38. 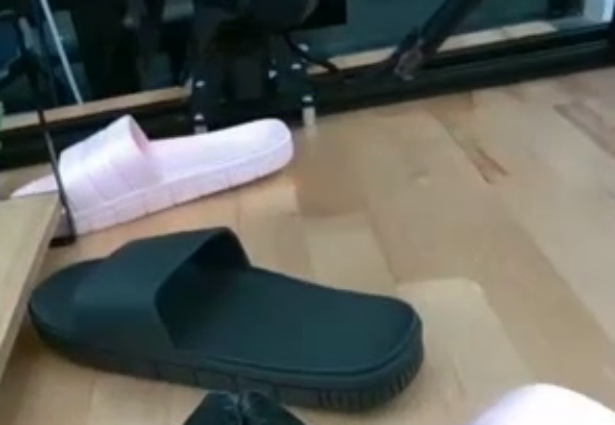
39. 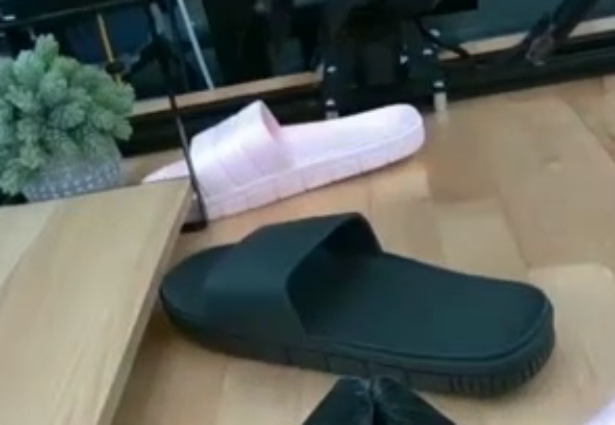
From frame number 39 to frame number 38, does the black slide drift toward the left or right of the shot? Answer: Left.
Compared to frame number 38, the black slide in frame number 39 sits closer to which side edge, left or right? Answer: Right.
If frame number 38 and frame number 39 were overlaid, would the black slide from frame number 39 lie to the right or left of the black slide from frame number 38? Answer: Right.
